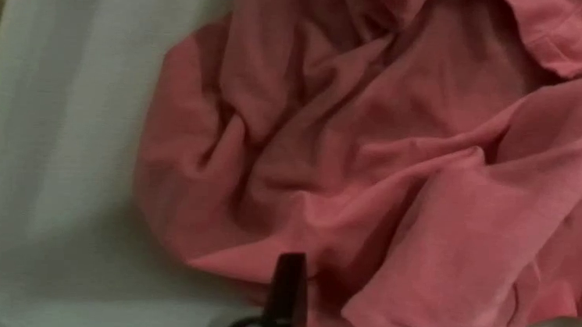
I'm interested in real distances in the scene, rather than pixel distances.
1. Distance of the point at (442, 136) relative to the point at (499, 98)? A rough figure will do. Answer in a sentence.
My estimate is 3 centimetres.
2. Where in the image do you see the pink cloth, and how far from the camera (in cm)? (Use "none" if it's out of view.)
(430, 145), 23 centimetres
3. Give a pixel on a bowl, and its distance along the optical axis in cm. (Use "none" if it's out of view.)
none
